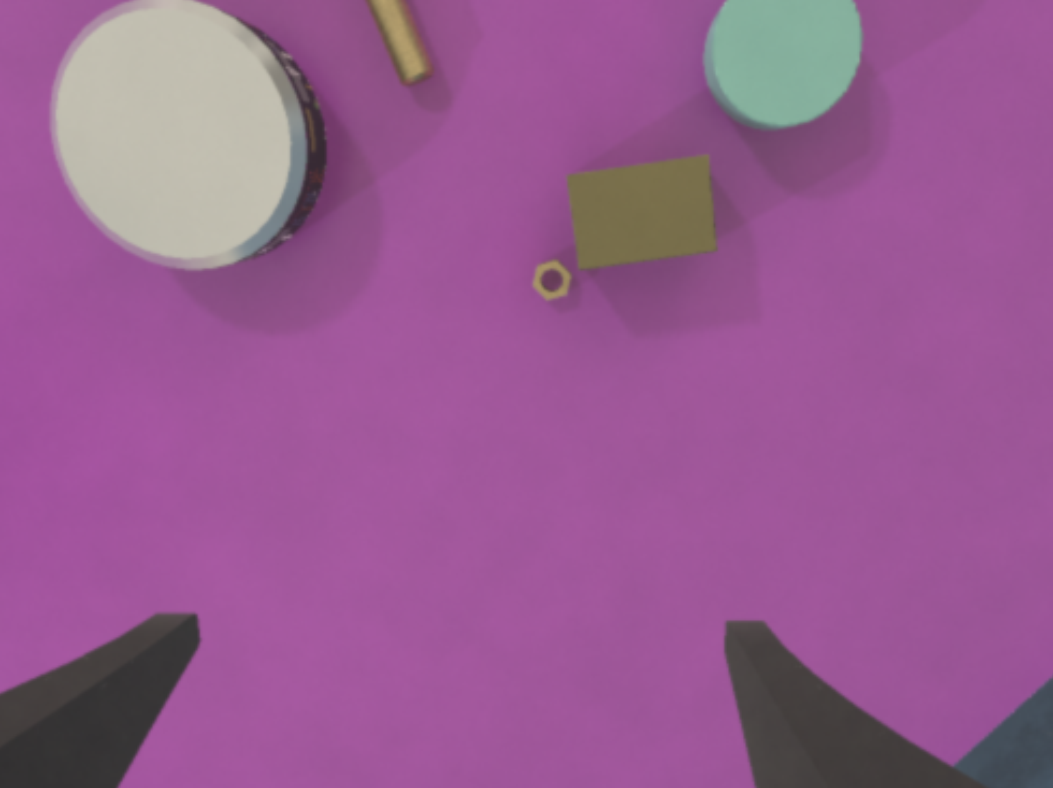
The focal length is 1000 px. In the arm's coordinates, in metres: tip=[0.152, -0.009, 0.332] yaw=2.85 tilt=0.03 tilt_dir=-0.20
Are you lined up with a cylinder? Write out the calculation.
Cylinder: pixel (783, 59)
Spot straight below the gripper: (547, 350)
Gap right in the image ≈ 0.077 m
Gap up in the image ≈ 0.101 m
Image right, in the arm's axes = (cos(yaw), sin(yaw)) = (cos(2.85), sin(2.85)) = (-0.958, 0.287)
Image up, in the arm's axes = (-sin(yaw), cos(yaw)) = (-0.287, -0.958)
Move = gap right × image right + gap up × image up = 0.077 × (-0.958, 0.287) + 0.101 × (-0.287, -0.958) = (-0.103, -0.075) m
Target = tip + move = (0.152, -0.009) + (-0.103, -0.075) = (0.049, -0.084) m
Distance to move = √((-0.103)² + (-0.075)²) = 0.127 m
Lined up (within 0.02 m)? 0.127 ≥ 0.02, so no
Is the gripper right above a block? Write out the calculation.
Block: pixel (643, 213)
Spot straight below the gripper: (547, 350)
Gap right in the image ≈ 0.033 m
Gap up in the image ≈ 0.053 m
Image right, in the arm's axes = (cos(yaw), sin(yaw)) = (cos(2.85), sin(2.85)) = (-0.958, 0.287)
Image up, in the arm's axes = (-sin(yaw), cos(yaw)) = (-0.287, -0.958)
Move = gap right × image right + gap up × image up = 0.033 × (-0.958, 0.287) + 0.053 × (-0.287, -0.958) = (-0.047, -0.041) m
Target = tip + move = (0.152, -0.009) + (-0.047, -0.041) = (0.105, -0.050) m
Distance to move = √((-0.047)² + (-0.041)²) = 0.062 m
Lined up (within 0.02 m)? 0.062 ≥ 0.02, so no
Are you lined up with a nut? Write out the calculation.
Nut: pixel (542, 288)
Spot straight below the gripper: (547, 350)
Gap right in the image ≈ -0.001 m
Gap up in the image ≈ 0.025 m
Image right, in the arm's axes = (cos(yaw), sin(yaw)) = (cos(2.85), sin(2.85)) = (-0.958, 0.287)
Image up, in the arm's axes = (-sin(yaw), cos(yaw)) = (-0.287, -0.958)
Move = gap right × image right + gap up × image up = -0.001 × (-0.958, 0.287) + 0.025 × (-0.287, -0.958) = (-0.006, -0.024) m
Target = tip + move = (0.152, -0.009) + (-0.006, -0.024) = (0.146, -0.033) m
Distance to move = √((-0.006)² + (-0.024)²) = 0.025 m
Lined up (within 0.02 m)? 0.025 ≥ 0.02, so no
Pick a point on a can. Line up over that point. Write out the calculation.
Can: pixel (188, 134)
Spot straight below the gripper: (547, 350)
Gap right in the image ≈ -0.116 m
Gap up in the image ≈ 0.075 m
Image right, in the arm's axes = (cos(yaw), sin(yaw)) = (cos(2.85), sin(2.85)) = (-0.958, 0.287)
Image up, in the arm's axes = (-sin(yaw), cos(yaw)) = (-0.287, -0.958)
Move = gap right × image right + gap up × image up = -0.116 × (-0.958, 0.287) + 0.075 × (-0.287, -0.958) = (0.090, -0.105) m
Target = tip + move = (0.152, -0.009) + (0.090, -0.105) = (0.242, -0.114) m
Distance to move = √(0.090² + (-0.105)²) = 0.138 m
Lined up to begin with (within 0.02 m)? 0.138 ≥ 0.02, so no
